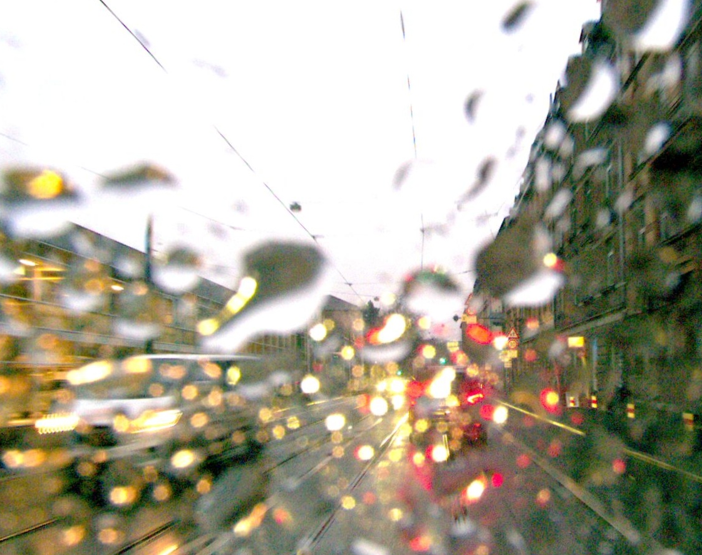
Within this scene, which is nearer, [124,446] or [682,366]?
[124,446]

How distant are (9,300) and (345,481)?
17008mm

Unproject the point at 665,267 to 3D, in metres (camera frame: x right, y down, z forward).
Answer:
(8.27, -0.30, 15.09)

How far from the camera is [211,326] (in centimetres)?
3640

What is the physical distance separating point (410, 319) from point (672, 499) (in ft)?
85.5

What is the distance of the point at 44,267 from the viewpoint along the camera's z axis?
26.3 m

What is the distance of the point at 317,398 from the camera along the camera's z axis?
136 feet

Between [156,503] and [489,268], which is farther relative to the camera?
[489,268]

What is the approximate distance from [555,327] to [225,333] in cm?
1980

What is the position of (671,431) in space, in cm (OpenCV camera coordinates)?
(554, 258, 957)

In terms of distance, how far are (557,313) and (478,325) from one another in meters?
4.53

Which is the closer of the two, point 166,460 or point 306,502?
point 306,502

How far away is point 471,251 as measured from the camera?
3499 cm

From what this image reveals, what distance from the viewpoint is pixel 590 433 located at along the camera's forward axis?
50.2ft

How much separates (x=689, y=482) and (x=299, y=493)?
219 inches

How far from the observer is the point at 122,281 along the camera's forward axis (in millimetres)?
26922

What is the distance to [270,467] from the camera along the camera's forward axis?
1026 cm

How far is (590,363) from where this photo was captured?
85.7 ft

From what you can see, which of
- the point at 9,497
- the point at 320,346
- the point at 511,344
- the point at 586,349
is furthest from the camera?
the point at 320,346

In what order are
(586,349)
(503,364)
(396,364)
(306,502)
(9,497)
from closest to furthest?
(306,502) < (9,497) < (396,364) < (586,349) < (503,364)

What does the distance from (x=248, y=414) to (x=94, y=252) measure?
15739mm

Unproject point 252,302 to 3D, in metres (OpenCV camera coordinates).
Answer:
(-6.66, 1.95, 44.58)

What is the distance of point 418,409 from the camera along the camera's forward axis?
12965 mm
